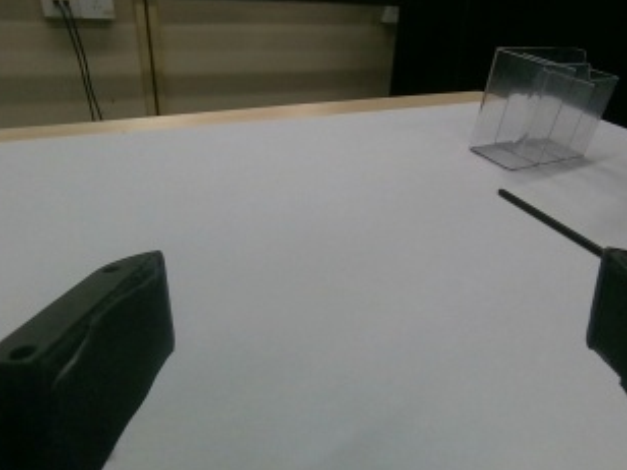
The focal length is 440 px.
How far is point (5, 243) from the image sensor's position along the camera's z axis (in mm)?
264

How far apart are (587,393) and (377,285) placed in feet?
0.388

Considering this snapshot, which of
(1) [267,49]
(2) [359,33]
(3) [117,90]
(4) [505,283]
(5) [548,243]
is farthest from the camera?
(2) [359,33]

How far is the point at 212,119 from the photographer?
521 millimetres

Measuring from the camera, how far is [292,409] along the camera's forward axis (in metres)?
0.187

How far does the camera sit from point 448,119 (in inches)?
20.65

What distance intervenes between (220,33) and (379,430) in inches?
60.01

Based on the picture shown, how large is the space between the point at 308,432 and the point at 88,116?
144.5 cm

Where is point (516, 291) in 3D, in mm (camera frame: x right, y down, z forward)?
(124, 35, 264)

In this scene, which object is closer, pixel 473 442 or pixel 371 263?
pixel 473 442

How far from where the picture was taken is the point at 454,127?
19.86 inches

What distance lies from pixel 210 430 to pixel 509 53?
1.275 ft

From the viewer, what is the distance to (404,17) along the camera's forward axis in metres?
1.382

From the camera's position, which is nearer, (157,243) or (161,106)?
(157,243)

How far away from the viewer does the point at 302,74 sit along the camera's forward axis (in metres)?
1.684

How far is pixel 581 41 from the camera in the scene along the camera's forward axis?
3.329ft

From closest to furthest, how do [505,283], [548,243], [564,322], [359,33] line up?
[564,322]
[505,283]
[548,243]
[359,33]

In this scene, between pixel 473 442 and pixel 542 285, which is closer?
pixel 473 442

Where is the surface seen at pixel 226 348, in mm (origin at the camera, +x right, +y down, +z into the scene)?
(-41, 54, 211)

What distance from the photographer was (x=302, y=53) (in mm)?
1642

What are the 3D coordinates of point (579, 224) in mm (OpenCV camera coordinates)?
(212, -8, 341)

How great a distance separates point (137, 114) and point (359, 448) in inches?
58.53

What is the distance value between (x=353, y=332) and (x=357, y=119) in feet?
1.058
